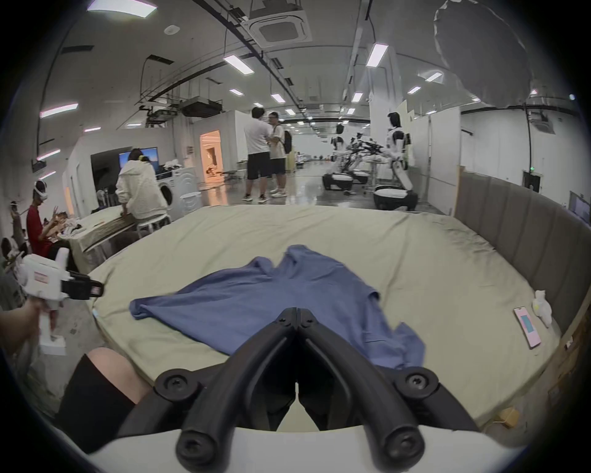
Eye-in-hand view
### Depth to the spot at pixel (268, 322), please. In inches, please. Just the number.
13.4

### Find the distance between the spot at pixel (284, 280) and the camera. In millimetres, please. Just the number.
474

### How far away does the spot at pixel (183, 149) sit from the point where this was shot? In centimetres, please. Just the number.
610.7

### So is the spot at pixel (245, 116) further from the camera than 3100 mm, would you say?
Yes.

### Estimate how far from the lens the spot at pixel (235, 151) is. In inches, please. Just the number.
262.1

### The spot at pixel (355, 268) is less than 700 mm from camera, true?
Yes.

